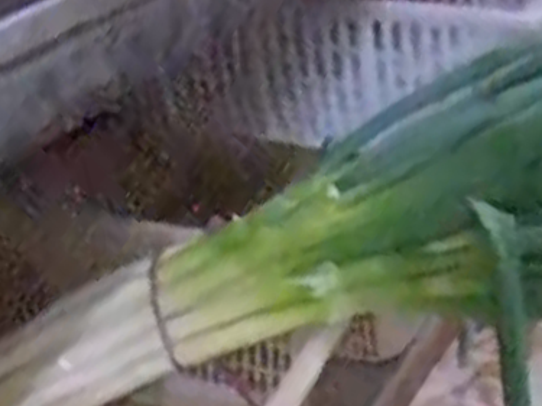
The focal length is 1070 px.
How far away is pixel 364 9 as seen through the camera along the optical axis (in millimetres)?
1060

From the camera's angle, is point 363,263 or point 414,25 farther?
point 414,25

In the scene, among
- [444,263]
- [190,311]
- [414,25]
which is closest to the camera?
[444,263]

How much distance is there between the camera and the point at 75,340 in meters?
0.942

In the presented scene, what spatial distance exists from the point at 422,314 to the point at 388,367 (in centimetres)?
5.6

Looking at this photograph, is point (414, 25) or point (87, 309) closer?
point (87, 309)

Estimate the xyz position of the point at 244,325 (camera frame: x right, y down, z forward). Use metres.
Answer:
(-0.021, 0.100, 0.867)

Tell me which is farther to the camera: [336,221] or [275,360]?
[275,360]

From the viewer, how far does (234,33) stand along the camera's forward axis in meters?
1.113

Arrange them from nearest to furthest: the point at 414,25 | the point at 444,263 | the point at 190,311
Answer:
the point at 444,263 → the point at 190,311 → the point at 414,25

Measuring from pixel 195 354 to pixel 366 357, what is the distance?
0.145 metres

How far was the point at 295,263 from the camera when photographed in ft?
2.819

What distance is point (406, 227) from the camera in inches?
31.49

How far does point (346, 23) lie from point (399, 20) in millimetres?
55

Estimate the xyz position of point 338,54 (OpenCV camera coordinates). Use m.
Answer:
(0.071, -0.154, 1.113)

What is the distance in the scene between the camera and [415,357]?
832 millimetres

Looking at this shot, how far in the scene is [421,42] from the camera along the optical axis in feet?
3.546

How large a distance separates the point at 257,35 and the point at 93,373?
39.8cm

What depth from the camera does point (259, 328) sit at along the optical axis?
2.824 feet

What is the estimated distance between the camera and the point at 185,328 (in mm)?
893

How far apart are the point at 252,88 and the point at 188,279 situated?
308 mm

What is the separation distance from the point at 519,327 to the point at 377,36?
0.401 m

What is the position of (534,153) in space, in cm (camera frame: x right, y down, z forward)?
(21.3, -4.0, 85.6)
